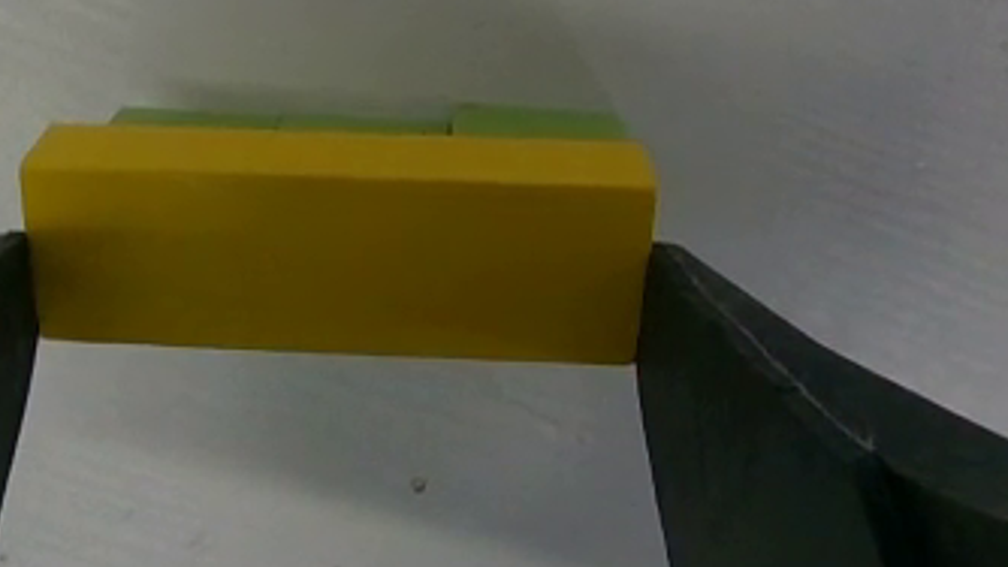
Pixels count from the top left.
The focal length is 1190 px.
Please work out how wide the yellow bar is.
Close to 1.0 inches.
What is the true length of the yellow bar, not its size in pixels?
It comes to about 2.9 inches.
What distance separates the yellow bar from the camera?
Somewhere near 5.6 inches.
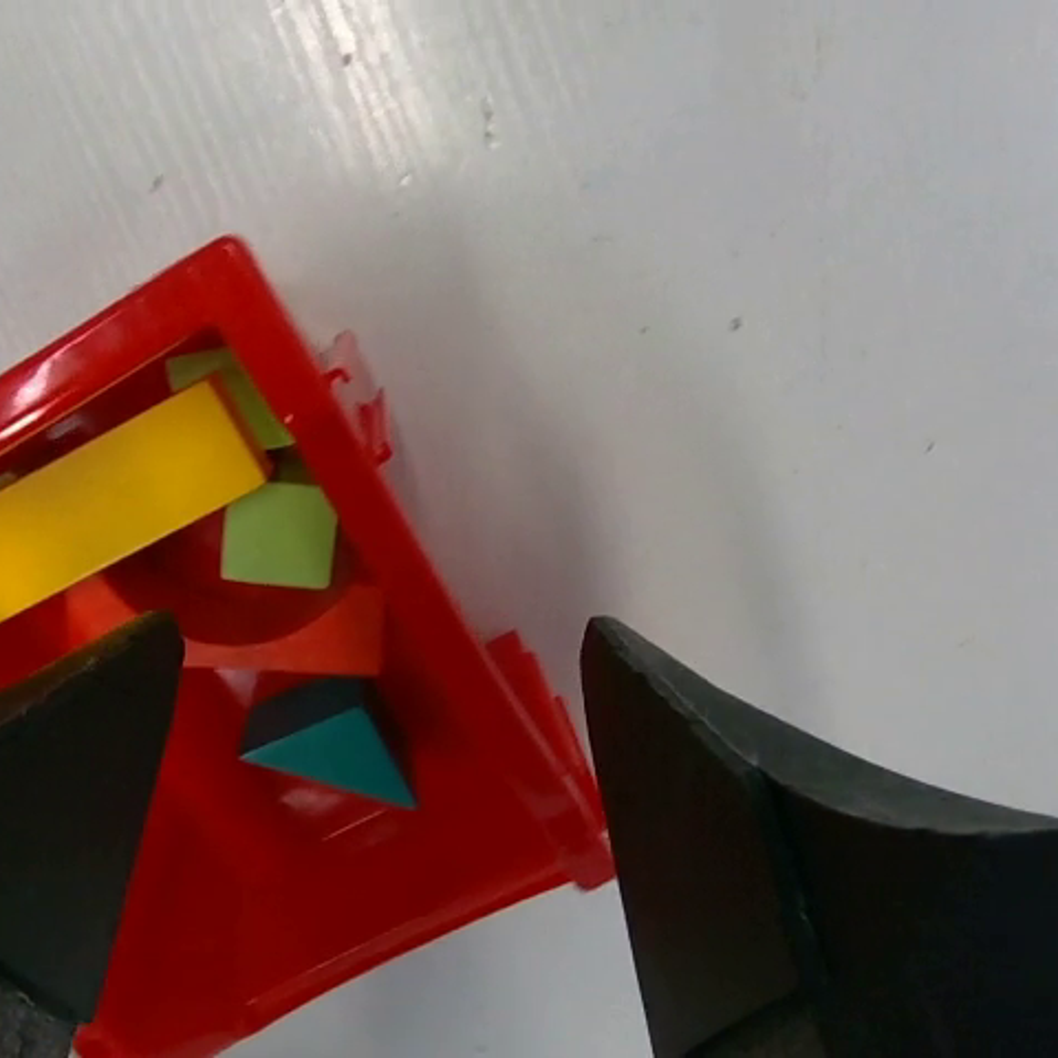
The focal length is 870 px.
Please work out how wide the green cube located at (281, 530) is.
Close to 1.0 inches.
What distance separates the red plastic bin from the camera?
Somewhere near 9.9 inches.
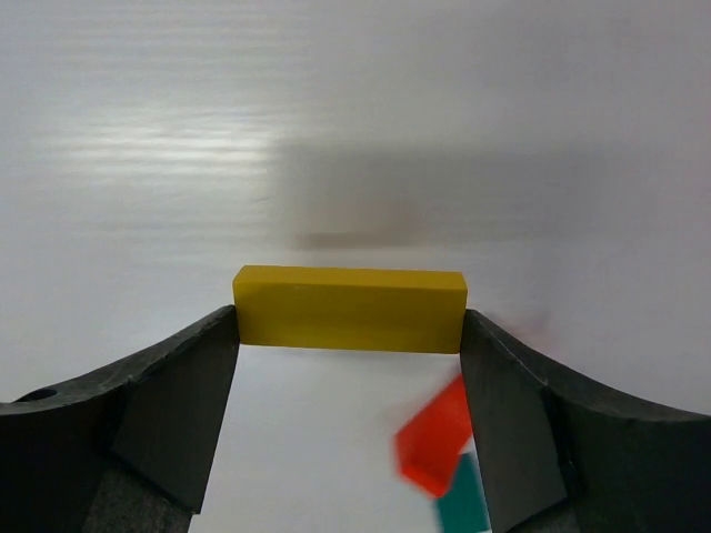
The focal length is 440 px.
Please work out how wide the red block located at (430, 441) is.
Close to 1.1 inches.
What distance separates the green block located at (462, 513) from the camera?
Somewhere near 8.4 inches.
